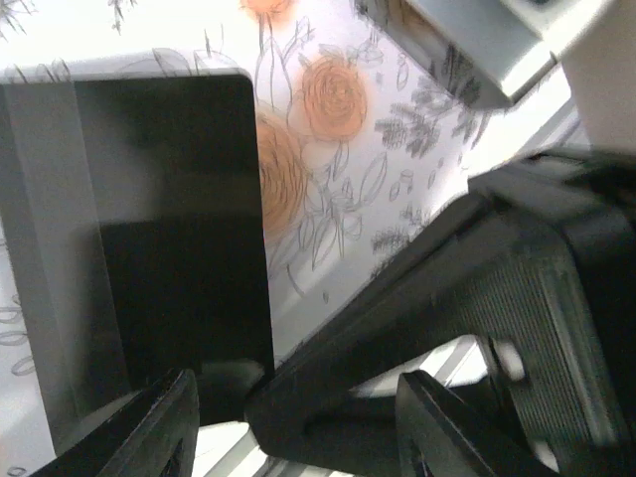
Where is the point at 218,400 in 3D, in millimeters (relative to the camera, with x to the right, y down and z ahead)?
(-27, 44, 114)

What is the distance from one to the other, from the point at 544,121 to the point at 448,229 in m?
0.155

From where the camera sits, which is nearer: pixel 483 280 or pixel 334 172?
pixel 483 280

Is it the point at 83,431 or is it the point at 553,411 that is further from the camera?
the point at 83,431

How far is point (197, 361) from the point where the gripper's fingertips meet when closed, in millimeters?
32

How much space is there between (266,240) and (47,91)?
0.067 metres

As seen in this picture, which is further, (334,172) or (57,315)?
(334,172)

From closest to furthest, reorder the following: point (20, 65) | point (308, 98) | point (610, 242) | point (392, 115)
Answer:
point (610, 242) < point (20, 65) < point (308, 98) < point (392, 115)

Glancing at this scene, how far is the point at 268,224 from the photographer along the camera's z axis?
0.424ft

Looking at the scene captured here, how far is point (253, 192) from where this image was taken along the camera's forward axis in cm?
11.2

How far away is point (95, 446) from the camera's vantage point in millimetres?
61

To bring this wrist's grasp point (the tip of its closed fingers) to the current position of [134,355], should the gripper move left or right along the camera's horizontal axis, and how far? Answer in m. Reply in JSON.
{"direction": "left", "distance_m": 0.042}

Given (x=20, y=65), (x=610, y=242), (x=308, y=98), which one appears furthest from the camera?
(x=308, y=98)

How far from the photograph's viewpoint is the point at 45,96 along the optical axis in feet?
0.297

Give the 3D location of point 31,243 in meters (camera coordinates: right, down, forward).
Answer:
(-0.064, 0.001, 0.091)

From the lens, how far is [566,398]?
0.076 meters

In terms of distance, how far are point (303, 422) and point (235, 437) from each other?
3.4 cm

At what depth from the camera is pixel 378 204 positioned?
156 millimetres

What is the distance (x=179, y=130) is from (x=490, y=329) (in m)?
0.081

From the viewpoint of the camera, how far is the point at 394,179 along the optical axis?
16.0 cm

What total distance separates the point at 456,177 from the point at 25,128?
153 millimetres

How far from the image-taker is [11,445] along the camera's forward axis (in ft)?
0.300

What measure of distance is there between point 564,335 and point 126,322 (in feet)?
0.305

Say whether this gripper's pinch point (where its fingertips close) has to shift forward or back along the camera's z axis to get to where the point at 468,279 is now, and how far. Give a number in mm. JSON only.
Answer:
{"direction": "back", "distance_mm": 19}

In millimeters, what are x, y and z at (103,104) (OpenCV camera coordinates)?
(-49, -31, 96)

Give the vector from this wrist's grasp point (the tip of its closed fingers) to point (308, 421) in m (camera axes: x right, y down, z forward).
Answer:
(0.002, 0.011, 0.012)

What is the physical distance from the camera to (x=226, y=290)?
0.112 metres
